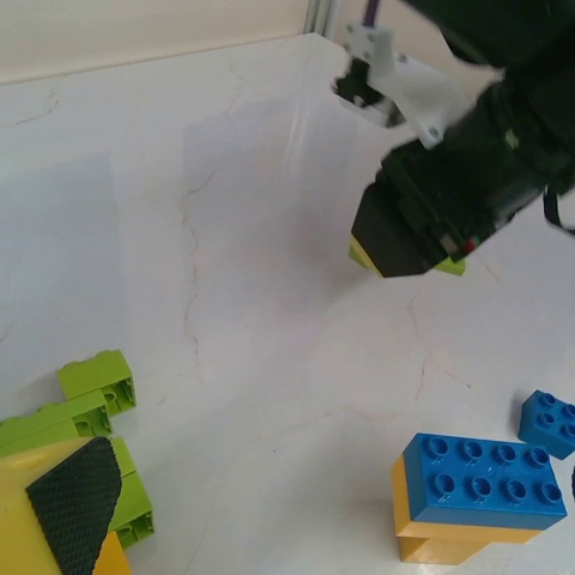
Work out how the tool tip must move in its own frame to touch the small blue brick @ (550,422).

134mm right / 138mm down / 167mm forward

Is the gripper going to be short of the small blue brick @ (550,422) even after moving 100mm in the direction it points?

yes

